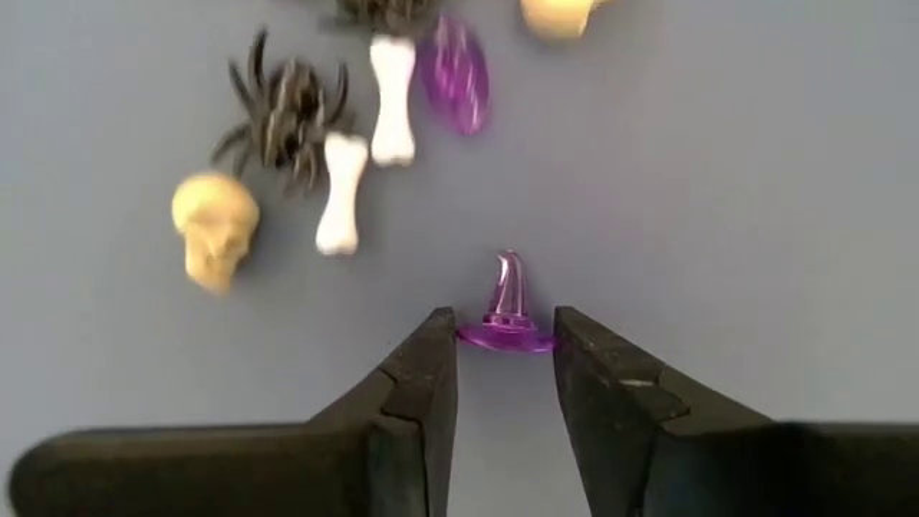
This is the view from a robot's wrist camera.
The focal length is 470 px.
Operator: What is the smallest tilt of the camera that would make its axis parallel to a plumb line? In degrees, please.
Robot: 8
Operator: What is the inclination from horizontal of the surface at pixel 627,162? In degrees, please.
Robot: 0
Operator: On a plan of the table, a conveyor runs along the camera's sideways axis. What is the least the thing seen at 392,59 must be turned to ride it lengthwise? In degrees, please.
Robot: 89
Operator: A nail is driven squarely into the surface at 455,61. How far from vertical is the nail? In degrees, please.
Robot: 5
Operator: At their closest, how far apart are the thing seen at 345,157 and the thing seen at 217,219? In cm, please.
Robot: 1.2
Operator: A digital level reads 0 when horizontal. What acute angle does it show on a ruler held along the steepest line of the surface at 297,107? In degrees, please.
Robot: 7
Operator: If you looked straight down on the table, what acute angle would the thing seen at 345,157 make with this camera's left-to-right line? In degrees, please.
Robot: 82
